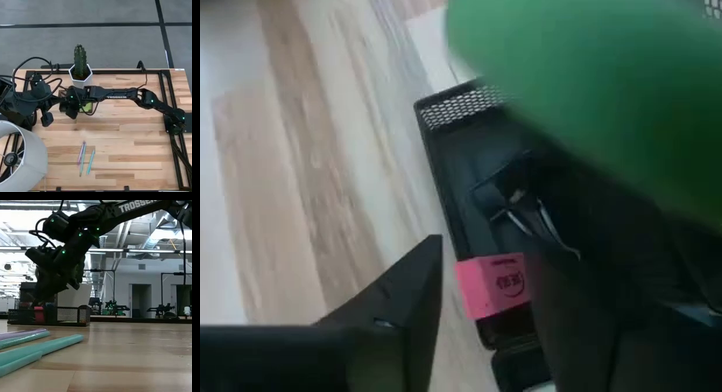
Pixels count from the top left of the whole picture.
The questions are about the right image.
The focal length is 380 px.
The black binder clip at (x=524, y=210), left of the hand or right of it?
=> right
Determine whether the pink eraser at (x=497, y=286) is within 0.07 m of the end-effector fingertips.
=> yes
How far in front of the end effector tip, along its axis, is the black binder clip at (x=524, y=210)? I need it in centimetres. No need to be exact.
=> 6 cm
